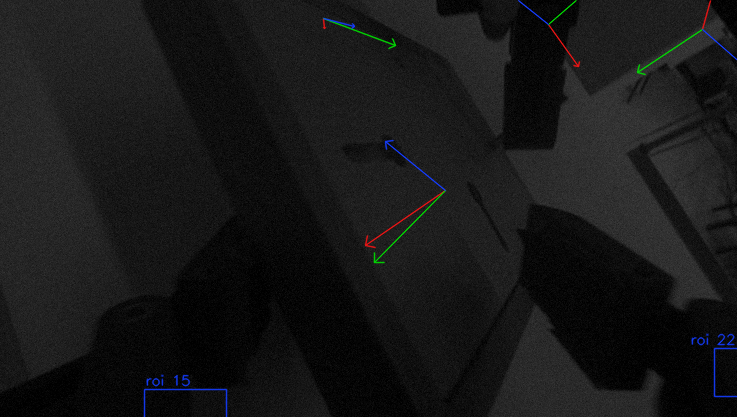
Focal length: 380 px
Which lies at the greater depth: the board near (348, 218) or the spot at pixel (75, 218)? the spot at pixel (75, 218)
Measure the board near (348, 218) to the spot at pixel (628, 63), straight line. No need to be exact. 168 cm
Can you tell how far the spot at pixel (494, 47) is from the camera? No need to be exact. 32 cm
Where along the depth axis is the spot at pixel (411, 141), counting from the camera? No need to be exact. 11 cm
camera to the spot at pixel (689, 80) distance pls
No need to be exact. 454 cm
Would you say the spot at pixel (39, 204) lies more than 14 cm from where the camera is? nope
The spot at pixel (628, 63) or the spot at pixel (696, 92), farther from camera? the spot at pixel (696, 92)
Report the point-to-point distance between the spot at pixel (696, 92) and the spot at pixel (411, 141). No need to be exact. 602 cm
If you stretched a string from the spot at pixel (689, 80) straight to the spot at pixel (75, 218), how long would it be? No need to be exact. 617 cm
